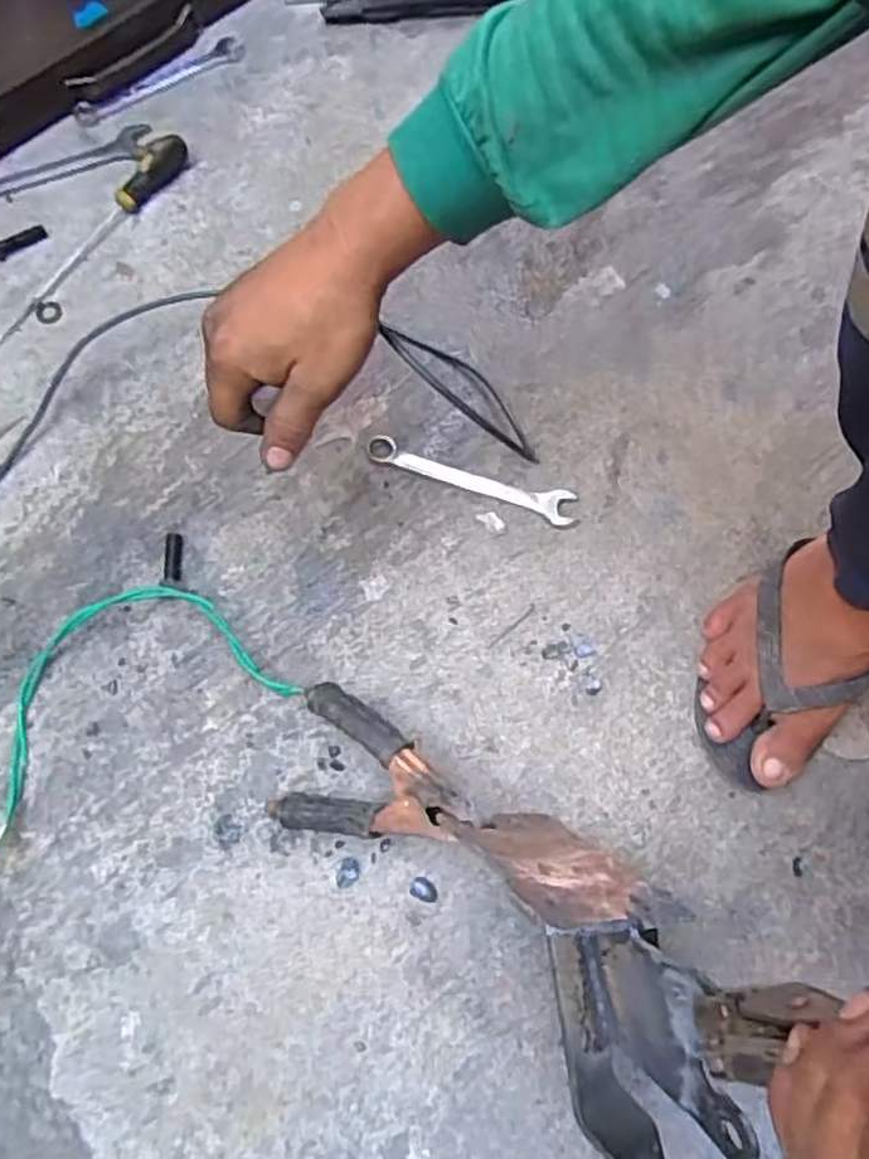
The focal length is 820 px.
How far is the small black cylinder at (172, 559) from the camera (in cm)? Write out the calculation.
Edge pixels: (174, 532), (171, 586)
True span parallel to the image plane ≈ 3.9 cm
Span in pixels = √((174 − 171)² + (586 − 532)²) = 54 px
Depth = focal length × true span ÷ span in pixels = 820 × 3.9 ÷ 54 = 59.2 cm
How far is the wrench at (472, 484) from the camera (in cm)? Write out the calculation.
Edge pixels: (366, 449), (573, 518)
True span parallel to the image plane ≈ 16.0 cm
Span in pixels = √((573 − 366)² + (518 − 449)²) = 218 px
Depth = focal length × true span ÷ span in pixels = 820 × 16.0 ÷ 218 = 60.2 cm
